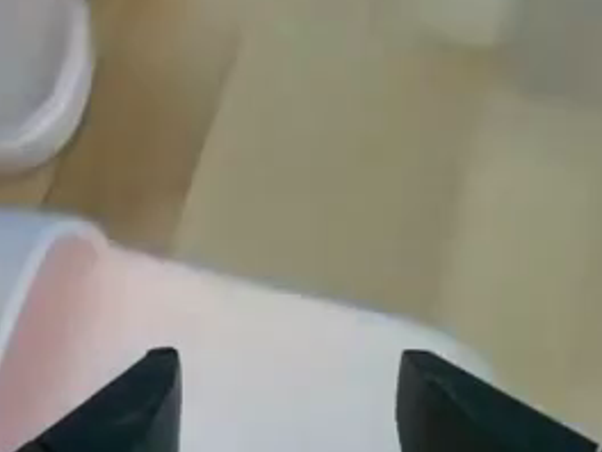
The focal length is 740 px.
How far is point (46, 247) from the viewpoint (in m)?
0.21

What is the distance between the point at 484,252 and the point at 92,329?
129 mm

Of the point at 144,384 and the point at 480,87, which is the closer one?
the point at 144,384

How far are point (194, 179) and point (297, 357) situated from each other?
69mm

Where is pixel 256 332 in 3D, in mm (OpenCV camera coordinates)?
(-14, 33, 229)

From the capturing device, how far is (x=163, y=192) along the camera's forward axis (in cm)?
24.4

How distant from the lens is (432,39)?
28.2 cm

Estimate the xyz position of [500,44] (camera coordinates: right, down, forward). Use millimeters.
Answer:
(72, -66, 285)

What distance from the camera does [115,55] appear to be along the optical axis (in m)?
0.26

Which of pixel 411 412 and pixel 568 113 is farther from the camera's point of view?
pixel 568 113

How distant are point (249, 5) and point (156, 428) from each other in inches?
8.79

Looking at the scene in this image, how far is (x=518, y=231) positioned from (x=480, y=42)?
7.6 cm

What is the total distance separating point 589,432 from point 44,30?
22.0cm

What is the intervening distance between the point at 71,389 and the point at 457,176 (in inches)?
5.71

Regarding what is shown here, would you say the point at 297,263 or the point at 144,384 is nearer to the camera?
the point at 144,384

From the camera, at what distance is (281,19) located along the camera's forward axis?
0.28m

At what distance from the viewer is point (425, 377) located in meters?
0.09

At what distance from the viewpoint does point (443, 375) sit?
3.74 inches

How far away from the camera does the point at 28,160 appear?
23.9cm

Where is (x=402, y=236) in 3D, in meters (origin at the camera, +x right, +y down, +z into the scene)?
(0.032, 0.004, 0.248)

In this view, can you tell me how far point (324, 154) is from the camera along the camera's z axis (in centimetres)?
25.7
